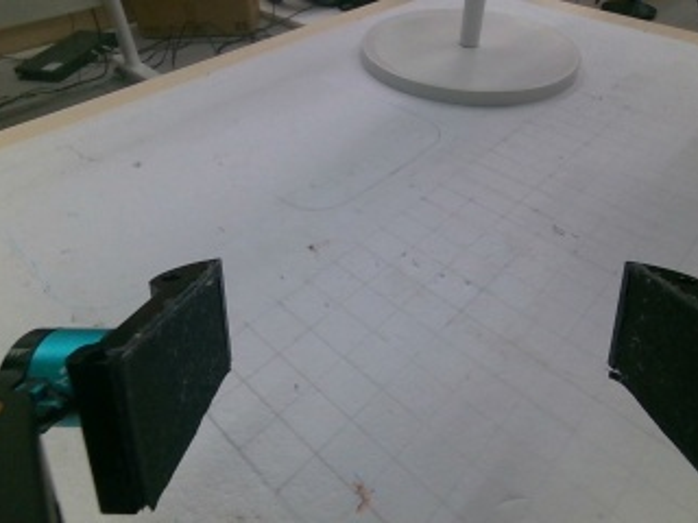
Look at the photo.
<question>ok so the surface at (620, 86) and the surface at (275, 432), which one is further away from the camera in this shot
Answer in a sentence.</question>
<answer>It would be the surface at (620, 86).</answer>
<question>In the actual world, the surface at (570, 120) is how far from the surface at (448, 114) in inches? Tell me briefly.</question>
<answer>Just about 3.8 inches.</answer>
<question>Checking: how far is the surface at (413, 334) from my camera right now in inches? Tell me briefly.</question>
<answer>Roughly 8.9 inches from the viewpoint.</answer>
